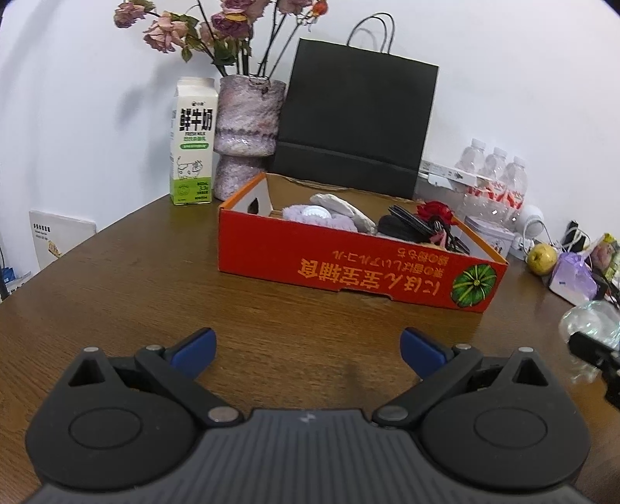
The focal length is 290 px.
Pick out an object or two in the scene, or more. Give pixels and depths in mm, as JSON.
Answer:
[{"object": "black paper bag", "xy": [355, 124], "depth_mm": 452}, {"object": "milk carton", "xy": [193, 144], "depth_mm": 442}, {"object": "red cardboard box", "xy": [349, 268], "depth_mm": 288}]

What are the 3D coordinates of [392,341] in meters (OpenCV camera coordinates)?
(0.076, 0.075, 0.246)

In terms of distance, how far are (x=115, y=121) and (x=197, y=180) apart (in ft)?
1.283

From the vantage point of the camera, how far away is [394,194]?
490mm

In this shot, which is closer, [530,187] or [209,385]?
[209,385]

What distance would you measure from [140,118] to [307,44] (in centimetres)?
44.7

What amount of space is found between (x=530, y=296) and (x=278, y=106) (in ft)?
1.811

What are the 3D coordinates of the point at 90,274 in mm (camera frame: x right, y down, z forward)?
(-238, 17, 248)

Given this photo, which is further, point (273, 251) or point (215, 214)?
point (215, 214)

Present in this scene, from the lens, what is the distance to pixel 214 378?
17.9cm

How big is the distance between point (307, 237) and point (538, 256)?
1.675ft

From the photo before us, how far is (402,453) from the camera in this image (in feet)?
0.149

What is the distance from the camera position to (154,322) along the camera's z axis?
0.213 m

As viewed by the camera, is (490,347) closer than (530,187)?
Yes

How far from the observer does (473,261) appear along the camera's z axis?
0.276 metres

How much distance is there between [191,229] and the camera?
15.48 inches

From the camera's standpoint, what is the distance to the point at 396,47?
0.469 m

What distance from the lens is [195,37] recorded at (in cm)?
35.2
